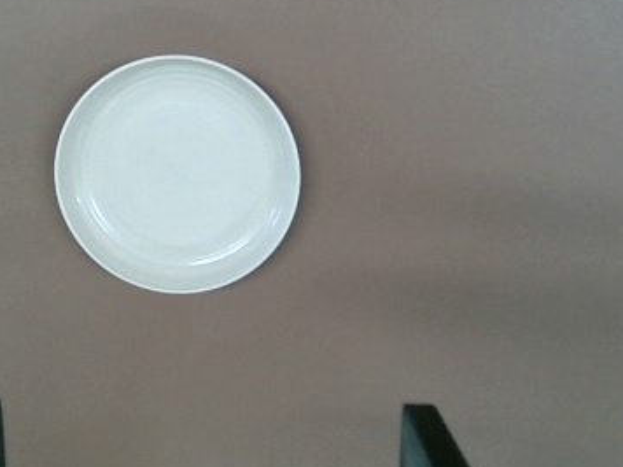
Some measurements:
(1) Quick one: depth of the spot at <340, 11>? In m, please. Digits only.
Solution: 0.530
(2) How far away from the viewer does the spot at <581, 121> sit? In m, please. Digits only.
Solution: 0.571
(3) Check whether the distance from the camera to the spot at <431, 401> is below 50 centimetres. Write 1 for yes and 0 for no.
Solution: 0
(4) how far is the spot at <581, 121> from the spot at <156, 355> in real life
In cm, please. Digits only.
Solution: 41.9
